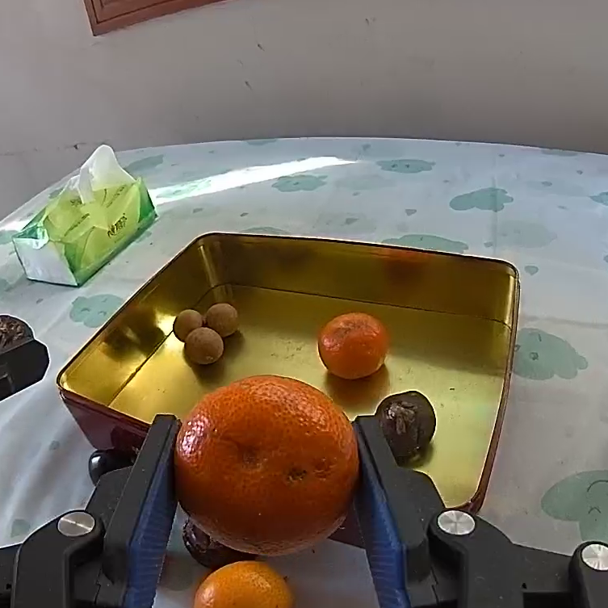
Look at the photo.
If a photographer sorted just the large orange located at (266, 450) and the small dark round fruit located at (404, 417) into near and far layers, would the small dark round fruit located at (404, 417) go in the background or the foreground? the background
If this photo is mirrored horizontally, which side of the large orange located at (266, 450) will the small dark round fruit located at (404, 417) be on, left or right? left
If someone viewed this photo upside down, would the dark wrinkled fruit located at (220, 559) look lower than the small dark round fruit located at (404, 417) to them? no
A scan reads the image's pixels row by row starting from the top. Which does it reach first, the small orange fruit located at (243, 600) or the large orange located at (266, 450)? the large orange
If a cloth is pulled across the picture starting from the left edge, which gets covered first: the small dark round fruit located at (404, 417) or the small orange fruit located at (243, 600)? the small orange fruit
